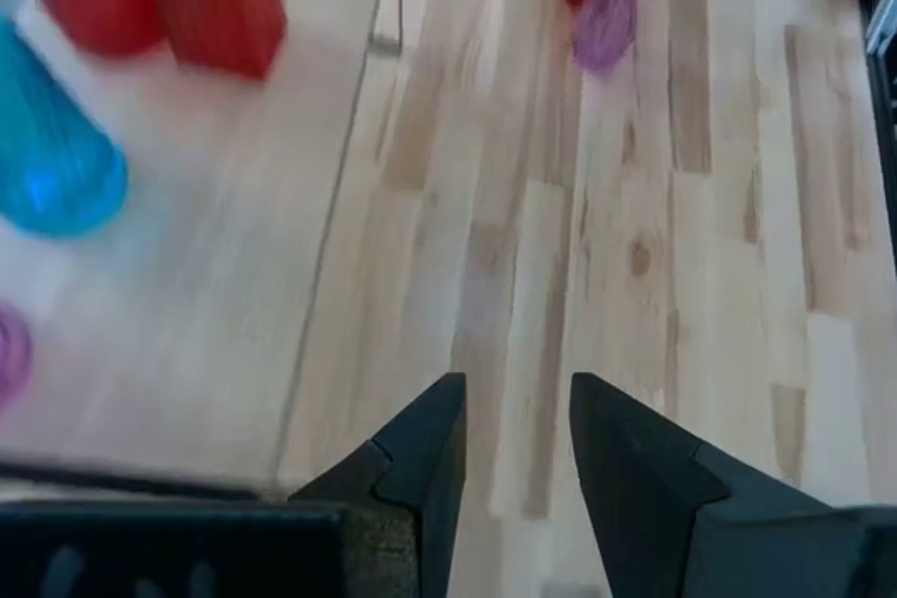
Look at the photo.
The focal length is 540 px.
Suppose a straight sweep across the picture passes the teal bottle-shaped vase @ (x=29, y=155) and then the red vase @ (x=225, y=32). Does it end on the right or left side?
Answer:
right
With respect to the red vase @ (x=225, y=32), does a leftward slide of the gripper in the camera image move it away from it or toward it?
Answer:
toward it
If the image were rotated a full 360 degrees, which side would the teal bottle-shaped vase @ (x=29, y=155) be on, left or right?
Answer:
left
